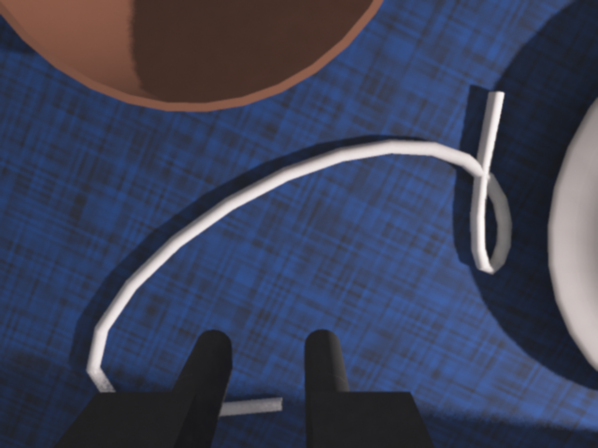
the spot at [565, 80] distance from fingertips: 7 inches
the spot at [324, 30] distance from fingertips: 5 inches
the spot at [478, 329] distance from fingertips: 5 inches
